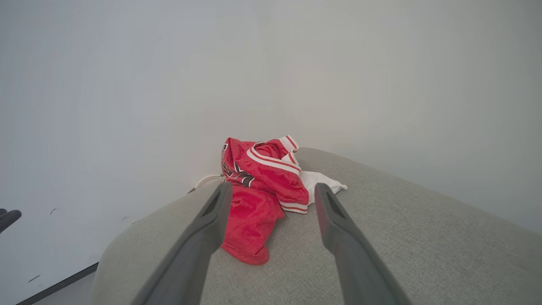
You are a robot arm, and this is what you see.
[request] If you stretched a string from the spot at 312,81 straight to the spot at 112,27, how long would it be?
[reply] 62 centimeters.
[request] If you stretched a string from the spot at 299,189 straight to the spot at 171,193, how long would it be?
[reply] 69 centimeters.
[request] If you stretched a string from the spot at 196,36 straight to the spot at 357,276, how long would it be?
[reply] 86 centimeters.
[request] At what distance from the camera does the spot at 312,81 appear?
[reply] 68 centimeters.
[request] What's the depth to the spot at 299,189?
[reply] 30 centimeters.
